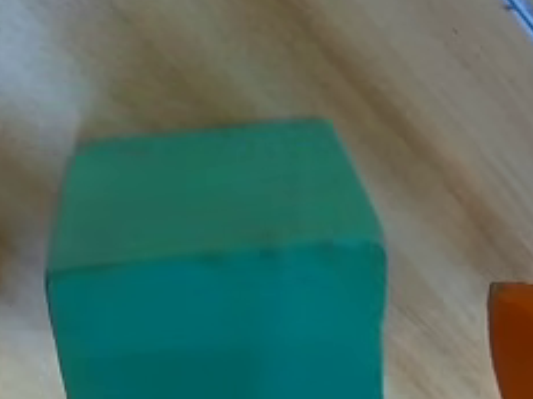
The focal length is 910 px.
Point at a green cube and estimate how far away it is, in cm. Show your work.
Position in the image: (214, 255)
Endpoints: (57, 336), (383, 300)
Size in pixels = √((383 − 57)² + (336 − 300)²) = 328 px
True size ≈ 3.9 cm
Distance from the camera = focal length × true size ÷ size in pixels = 910 × 3.9 ÷ 328 = 10.8 cm
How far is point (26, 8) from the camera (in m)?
0.129
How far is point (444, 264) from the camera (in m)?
0.152
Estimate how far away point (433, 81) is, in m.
0.136
